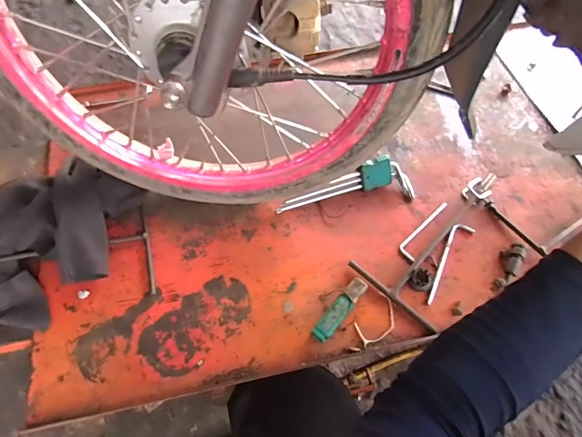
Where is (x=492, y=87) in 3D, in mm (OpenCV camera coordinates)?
(394, -257, 775)

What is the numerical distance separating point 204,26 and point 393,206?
419 millimetres

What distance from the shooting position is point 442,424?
0.333 meters

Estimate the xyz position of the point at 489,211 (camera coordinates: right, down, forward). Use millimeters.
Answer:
(318, -11, 633)

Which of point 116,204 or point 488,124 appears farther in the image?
point 488,124

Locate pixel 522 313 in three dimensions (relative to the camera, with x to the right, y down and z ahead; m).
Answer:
(0.206, 0.084, 0.351)

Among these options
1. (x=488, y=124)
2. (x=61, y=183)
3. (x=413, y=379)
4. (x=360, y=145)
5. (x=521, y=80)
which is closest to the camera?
(x=413, y=379)

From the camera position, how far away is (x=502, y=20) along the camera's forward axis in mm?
353

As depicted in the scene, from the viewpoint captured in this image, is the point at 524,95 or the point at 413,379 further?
the point at 524,95

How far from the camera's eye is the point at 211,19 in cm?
32.1

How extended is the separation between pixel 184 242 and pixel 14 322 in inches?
10.12

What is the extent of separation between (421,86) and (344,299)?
0.288 m

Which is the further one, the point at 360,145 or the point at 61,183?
the point at 61,183

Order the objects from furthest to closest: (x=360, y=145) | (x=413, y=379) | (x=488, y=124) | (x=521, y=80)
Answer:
(x=521, y=80)
(x=488, y=124)
(x=360, y=145)
(x=413, y=379)

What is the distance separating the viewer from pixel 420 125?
2.431ft

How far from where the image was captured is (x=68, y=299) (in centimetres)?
54.2

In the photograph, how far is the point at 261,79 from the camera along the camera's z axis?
1.311 ft

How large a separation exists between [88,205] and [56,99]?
14.8 centimetres

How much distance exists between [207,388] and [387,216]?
1.220 ft

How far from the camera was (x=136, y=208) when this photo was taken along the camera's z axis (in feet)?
2.032

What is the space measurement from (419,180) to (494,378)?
1.247ft

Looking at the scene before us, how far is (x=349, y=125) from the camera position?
19.39 inches

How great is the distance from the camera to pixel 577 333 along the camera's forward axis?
343 mm
